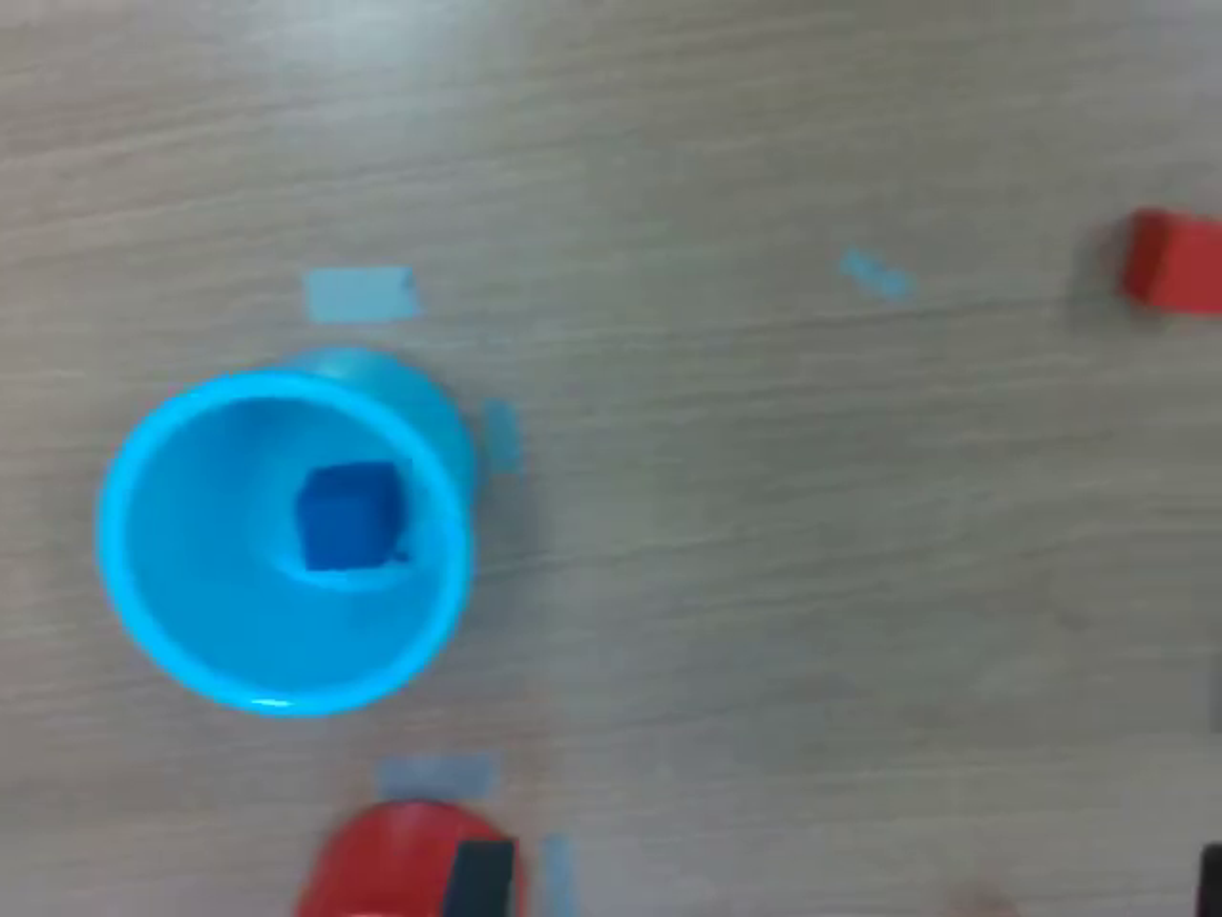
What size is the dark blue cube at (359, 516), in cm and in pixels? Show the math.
True size ≈ 3.5 cm
Edge pixels: (296, 516), (403, 516)
Size in the image = 403 - 296 = 107 px
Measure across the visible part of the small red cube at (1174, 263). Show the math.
True size ≈ 2.7 cm
Edge pixels: (1171, 312), (1178, 215)
Size in the image = √((1178 - 1171)² + (312 - 215)²) = 97 px
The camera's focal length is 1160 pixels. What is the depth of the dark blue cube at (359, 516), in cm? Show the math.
Depth = focal length · true size / size in the image = 1160 · 3.5 / 107 = 37.9 cm
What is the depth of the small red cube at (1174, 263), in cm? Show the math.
Depth = focal length · true size / size in the image = 1160 · 2.7 / 97 = 32.3 cm
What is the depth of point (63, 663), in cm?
41.1
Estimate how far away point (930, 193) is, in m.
0.35
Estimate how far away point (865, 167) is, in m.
0.35
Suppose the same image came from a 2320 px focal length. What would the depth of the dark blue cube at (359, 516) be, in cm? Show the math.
Depth = focal length · true size / size in the image = 2320 · 3.5 / 107 = 75.9 cm
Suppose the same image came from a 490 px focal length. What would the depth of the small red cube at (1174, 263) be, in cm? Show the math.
Depth = focal length · true size / size in the image = 490 · 2.7 / 97 = 13.6 cm
